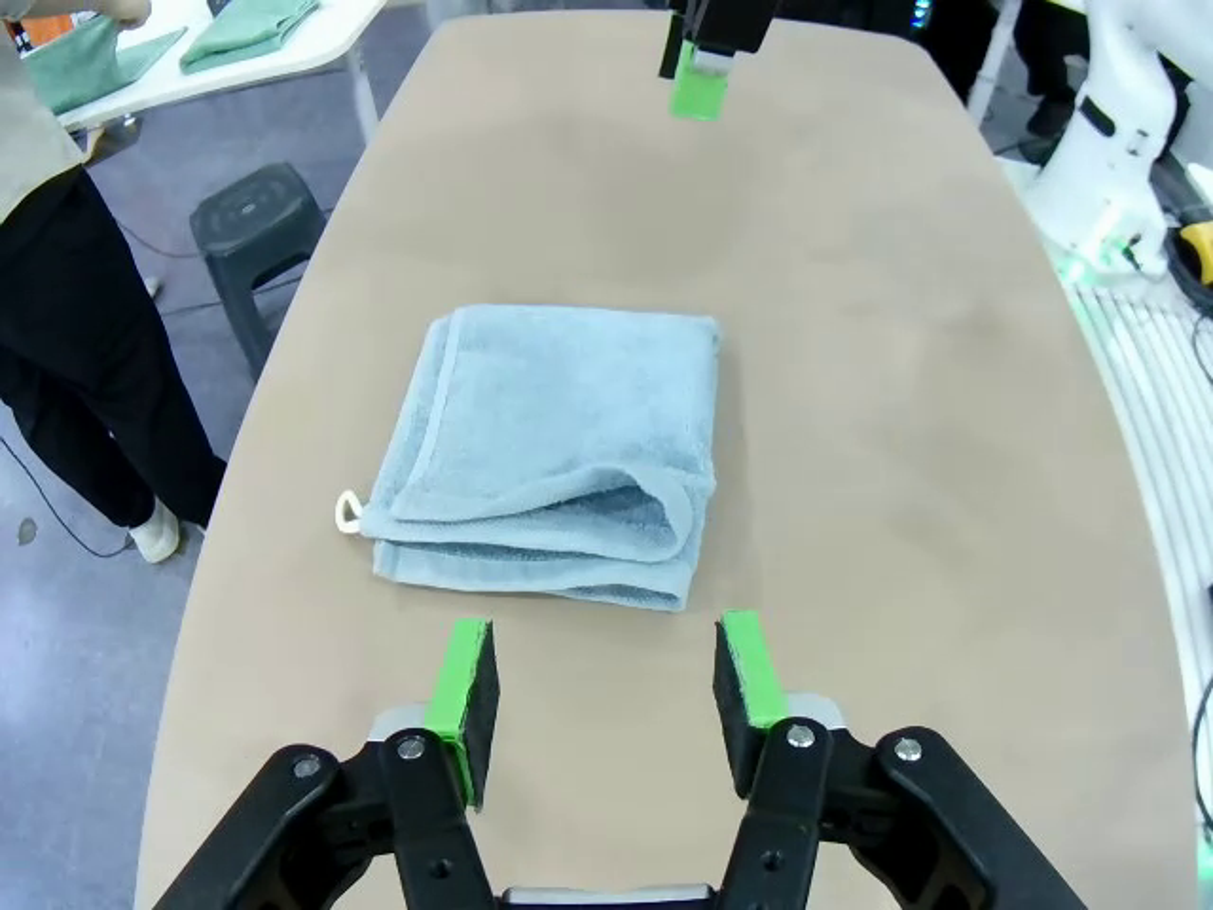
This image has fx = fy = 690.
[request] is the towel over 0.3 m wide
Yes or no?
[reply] No.
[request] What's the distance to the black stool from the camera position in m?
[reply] 1.245
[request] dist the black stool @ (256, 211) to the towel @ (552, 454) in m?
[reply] 1.229
